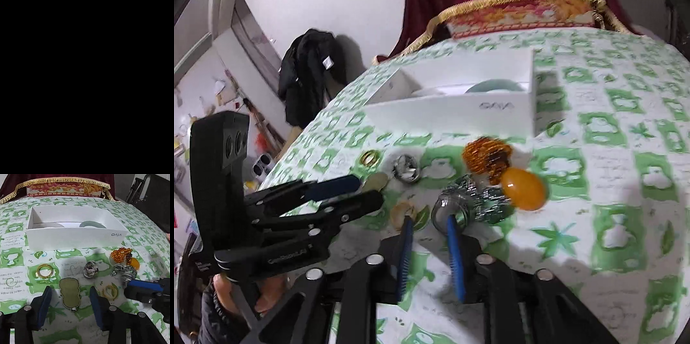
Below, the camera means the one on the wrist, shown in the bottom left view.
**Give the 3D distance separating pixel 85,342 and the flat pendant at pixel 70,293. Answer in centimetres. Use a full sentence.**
The 3D distance between pixel 85,342 and the flat pendant at pixel 70,293 comes to 6.5cm.

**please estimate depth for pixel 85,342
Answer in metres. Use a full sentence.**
The distance from the camera to pixel 85,342 is 0.086m.

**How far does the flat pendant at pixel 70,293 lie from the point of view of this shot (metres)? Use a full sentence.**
From where the picture was taken, the flat pendant at pixel 70,293 is about 0.123m away.

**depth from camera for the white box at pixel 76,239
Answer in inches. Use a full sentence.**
The camera is separated from the white box at pixel 76,239 by 6.6in.

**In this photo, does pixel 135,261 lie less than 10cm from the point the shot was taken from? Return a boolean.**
false

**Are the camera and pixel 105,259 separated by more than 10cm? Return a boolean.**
true

